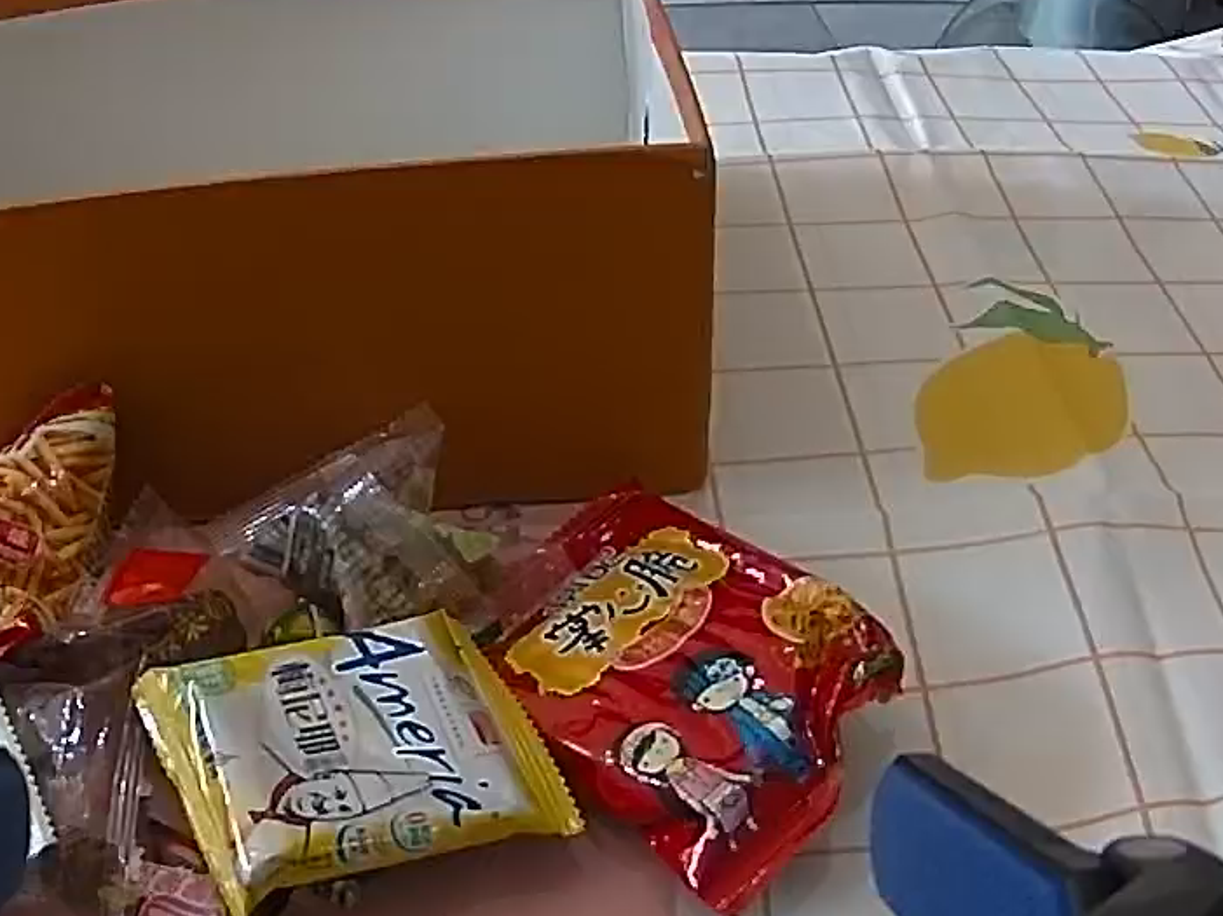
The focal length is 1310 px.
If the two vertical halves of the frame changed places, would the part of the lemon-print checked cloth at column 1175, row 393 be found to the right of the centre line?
no
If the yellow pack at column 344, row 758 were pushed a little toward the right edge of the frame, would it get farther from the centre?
no
